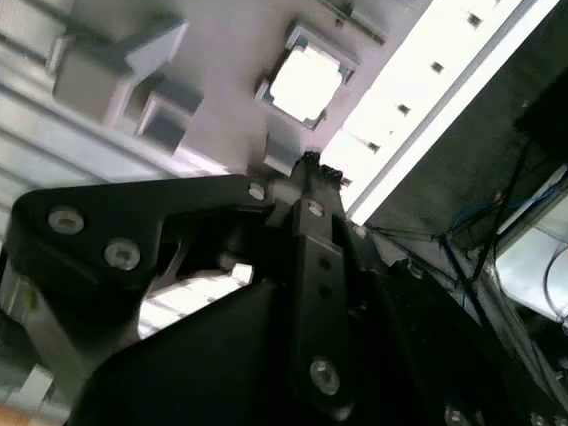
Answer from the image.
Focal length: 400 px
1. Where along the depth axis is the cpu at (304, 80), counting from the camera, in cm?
Approximately 29.4 centimetres.
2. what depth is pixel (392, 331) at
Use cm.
8.3 centimetres or so.
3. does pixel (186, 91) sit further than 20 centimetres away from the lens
yep
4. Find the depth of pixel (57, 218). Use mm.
About 73 millimetres.
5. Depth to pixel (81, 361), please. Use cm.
Pixel (81, 361) sits about 6.3 centimetres away.
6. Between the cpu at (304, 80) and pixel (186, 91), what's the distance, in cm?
Somewhere around 9.4 centimetres.
